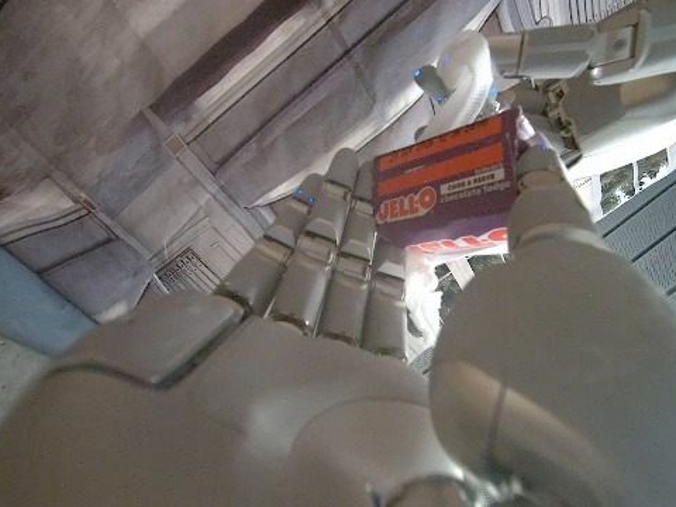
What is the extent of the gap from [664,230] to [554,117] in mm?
1782

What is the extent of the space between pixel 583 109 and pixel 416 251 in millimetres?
157

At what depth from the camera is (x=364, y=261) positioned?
0.415ft

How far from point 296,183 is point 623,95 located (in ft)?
1.545

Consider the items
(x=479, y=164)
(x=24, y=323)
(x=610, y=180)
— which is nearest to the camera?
(x=479, y=164)

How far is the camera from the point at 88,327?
0.571 meters

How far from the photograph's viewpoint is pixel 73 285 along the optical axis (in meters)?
0.558

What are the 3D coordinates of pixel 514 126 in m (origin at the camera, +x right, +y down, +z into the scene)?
(0.061, -0.040, 0.105)

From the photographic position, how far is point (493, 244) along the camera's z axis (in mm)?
117

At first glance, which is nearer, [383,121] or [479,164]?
[479,164]

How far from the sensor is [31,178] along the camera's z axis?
535mm

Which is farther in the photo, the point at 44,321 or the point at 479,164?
the point at 44,321

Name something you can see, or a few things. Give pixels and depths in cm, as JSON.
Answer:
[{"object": "package", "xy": [447, 190], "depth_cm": 11.4}]

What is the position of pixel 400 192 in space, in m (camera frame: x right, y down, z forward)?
(0.026, -0.023, 0.127)

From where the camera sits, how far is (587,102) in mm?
187

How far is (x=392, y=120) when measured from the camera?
545 mm

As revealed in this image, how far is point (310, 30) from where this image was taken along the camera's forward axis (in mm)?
503

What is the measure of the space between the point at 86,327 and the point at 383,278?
0.640 m
